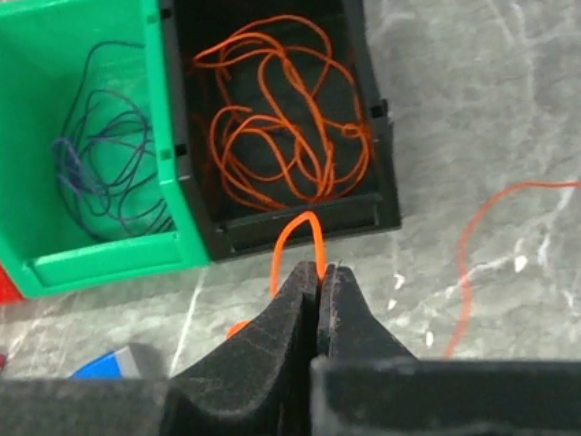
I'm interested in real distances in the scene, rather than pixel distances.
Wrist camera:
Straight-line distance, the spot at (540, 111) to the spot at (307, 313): 33.8 cm.
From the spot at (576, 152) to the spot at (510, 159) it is 4.4 cm.
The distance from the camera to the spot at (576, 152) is 37.9 cm.
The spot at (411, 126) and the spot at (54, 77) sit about 26.2 cm from each other.
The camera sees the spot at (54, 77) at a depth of 44.9 cm.
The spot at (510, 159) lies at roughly 38.6 cm from the camera.
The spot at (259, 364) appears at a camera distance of 8.4 cm.
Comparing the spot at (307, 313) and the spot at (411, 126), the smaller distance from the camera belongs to the spot at (307, 313).
